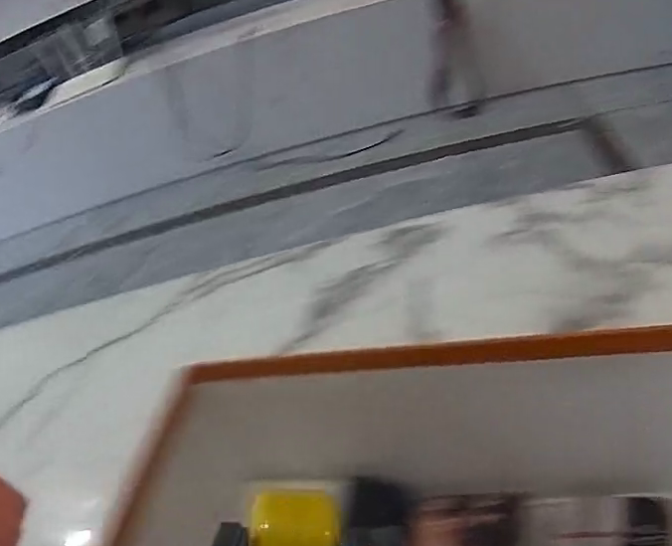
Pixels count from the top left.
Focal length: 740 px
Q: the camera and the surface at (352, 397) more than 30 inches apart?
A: no
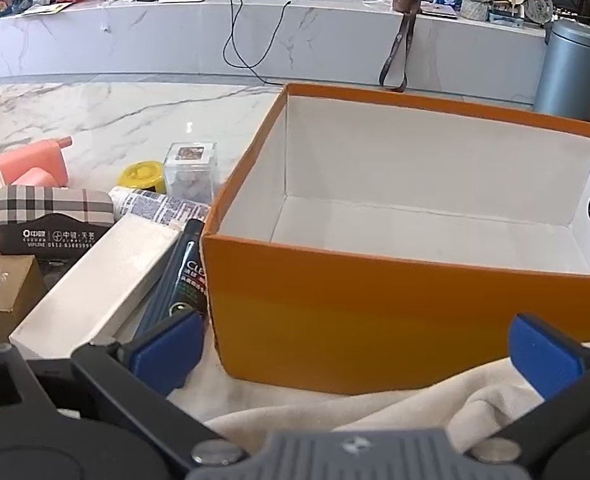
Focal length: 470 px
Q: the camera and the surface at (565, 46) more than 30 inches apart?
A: yes
